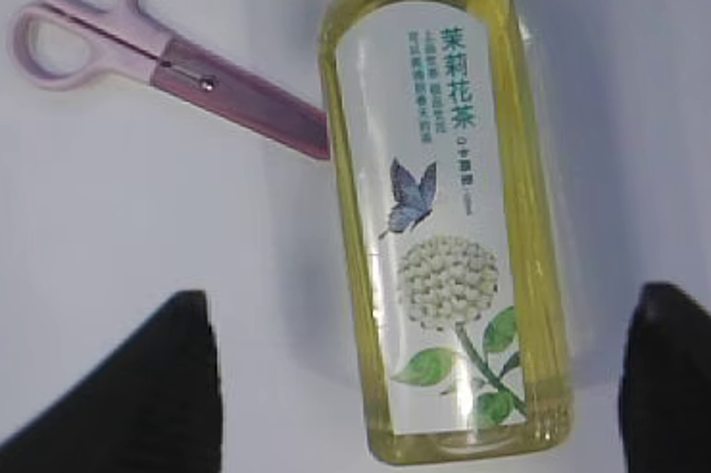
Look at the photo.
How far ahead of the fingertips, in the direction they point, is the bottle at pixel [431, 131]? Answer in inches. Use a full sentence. The remaining forward travel before the fingers are even with the bottle at pixel [431, 131] is 5.3 inches.
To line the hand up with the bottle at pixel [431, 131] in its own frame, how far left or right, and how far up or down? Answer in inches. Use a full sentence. The in-plane displacement from the gripper axis to the bottle at pixel [431, 131] amounts to 0.3 inches right and 1.5 inches down.
